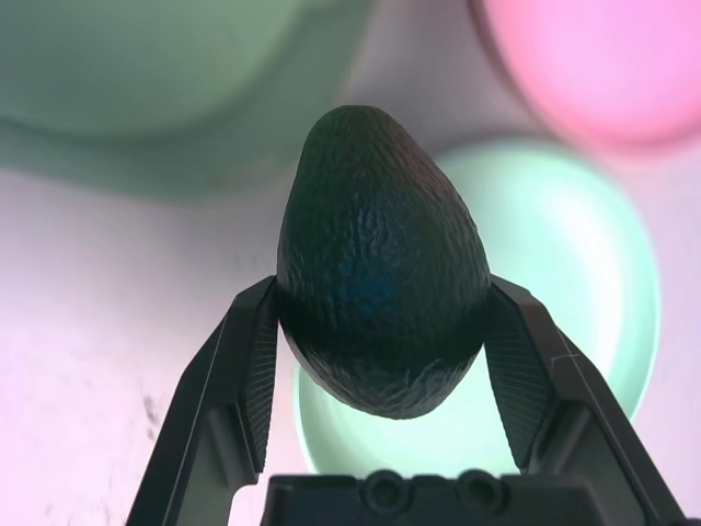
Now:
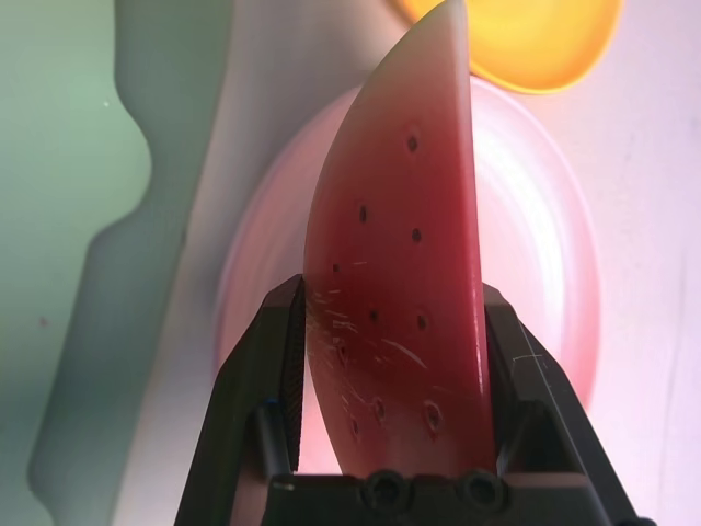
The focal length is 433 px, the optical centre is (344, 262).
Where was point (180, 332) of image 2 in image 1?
out of view
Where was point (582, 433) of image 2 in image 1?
on the gripper
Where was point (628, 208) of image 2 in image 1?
out of view
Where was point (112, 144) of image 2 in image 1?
out of view
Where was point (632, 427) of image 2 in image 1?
out of view
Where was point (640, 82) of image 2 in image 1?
out of view
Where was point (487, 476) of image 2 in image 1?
on the gripper
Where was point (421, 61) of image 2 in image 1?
out of view
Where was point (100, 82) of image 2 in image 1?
out of view
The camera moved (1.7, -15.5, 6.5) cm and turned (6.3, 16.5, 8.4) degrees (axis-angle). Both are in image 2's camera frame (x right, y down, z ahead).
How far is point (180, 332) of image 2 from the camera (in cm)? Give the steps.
In image 1: out of view, so can't triangulate
Depth ~ 13.2 cm
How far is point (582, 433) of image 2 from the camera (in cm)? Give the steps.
In image 1: it moves with the camera, so can't triangulate
Depth ~ 7.4 cm
